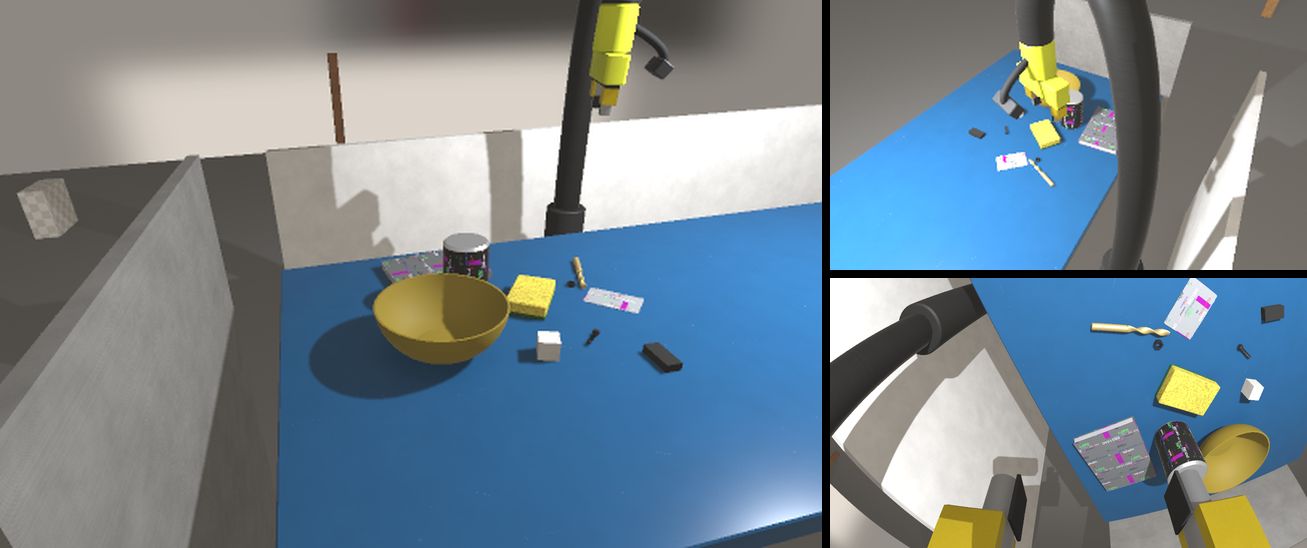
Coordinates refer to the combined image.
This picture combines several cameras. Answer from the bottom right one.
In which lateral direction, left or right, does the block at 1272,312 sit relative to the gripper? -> right
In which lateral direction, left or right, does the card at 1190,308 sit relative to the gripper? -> right
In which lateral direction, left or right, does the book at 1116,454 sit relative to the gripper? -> right
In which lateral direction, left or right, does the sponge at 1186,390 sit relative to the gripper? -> right
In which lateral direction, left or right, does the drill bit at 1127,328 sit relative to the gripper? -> right
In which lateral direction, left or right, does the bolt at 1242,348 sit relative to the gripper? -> right
